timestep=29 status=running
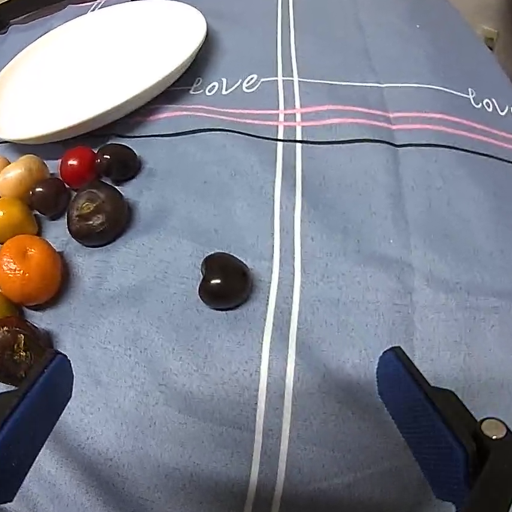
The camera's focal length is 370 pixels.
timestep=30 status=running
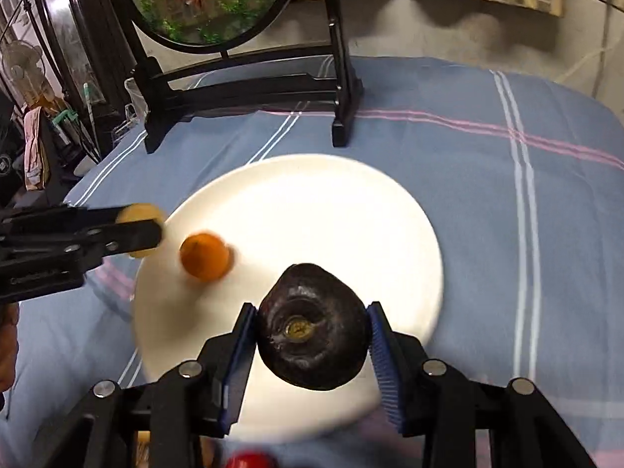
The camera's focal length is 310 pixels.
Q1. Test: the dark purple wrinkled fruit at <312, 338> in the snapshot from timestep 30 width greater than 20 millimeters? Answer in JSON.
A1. {"value": true}

